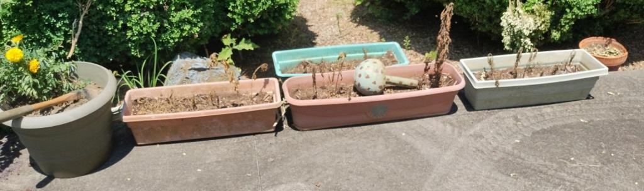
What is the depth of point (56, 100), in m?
3.527
